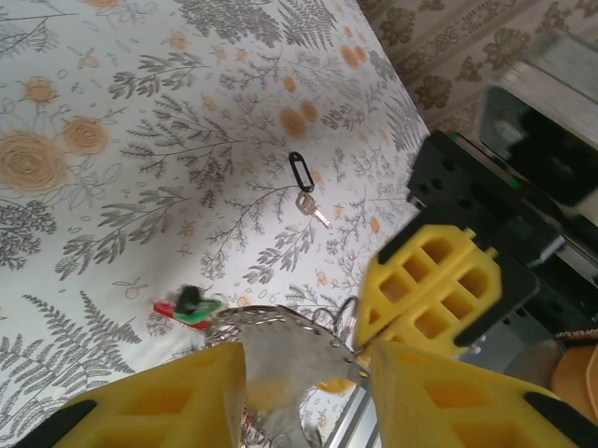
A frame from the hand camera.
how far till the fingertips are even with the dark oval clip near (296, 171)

30.7 cm.

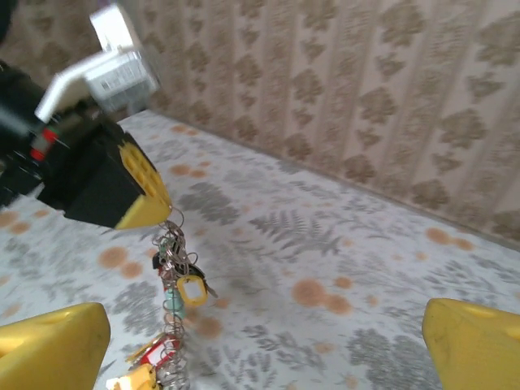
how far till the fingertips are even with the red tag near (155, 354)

17.3 cm.

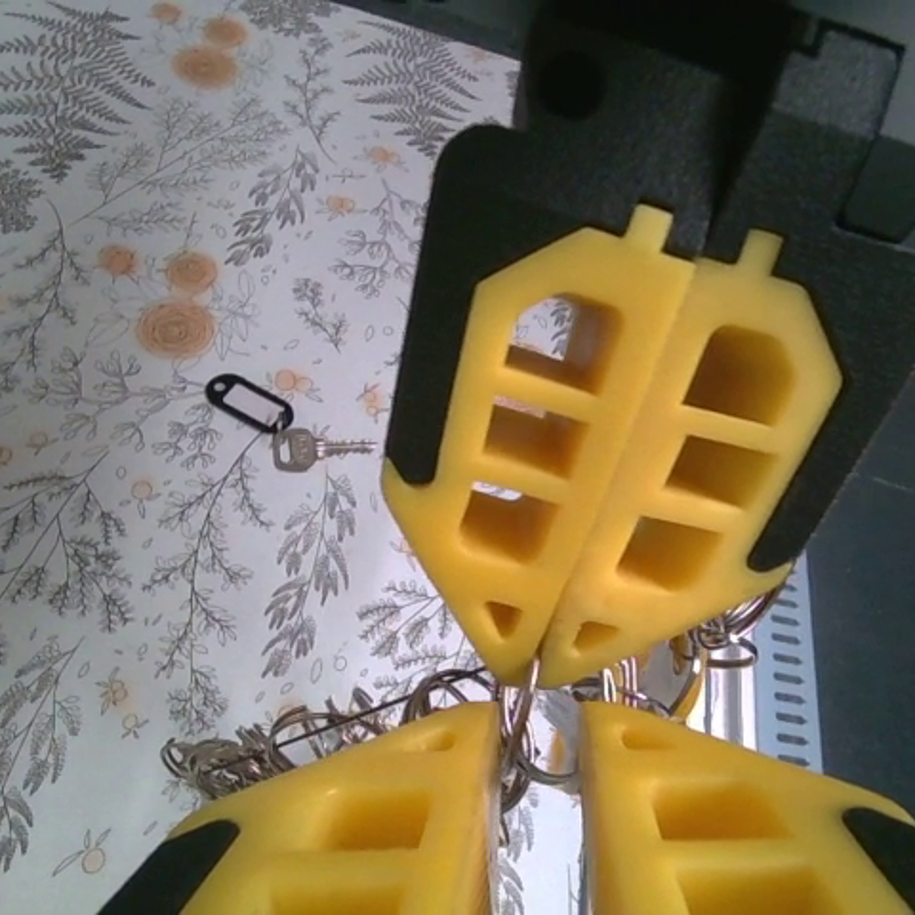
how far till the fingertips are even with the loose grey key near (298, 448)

28.7 cm.

